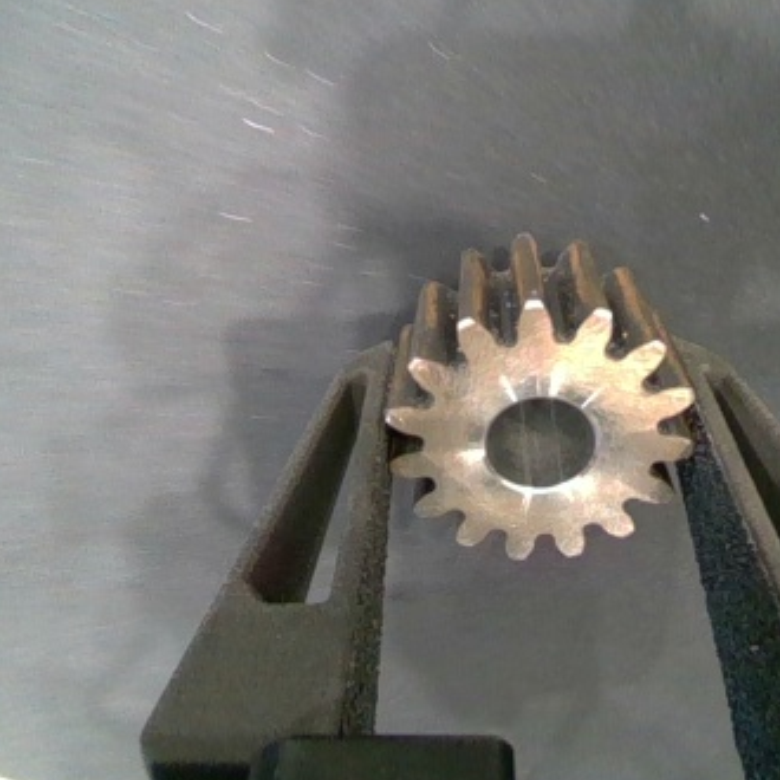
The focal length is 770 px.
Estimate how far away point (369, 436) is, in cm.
9.9
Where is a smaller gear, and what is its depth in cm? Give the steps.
Pixel: (535, 438)
Endpoints: (513, 555), (574, 247)
Apparent span = √((574 - 513)² + (555 - 247)²) = 314 px
True span ≈ 4.7 cm
Depth = focal length × true span / apparent span = 770 × 4.7 / 314 = 11.5 cm
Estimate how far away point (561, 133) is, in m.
0.12
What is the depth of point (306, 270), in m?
0.13
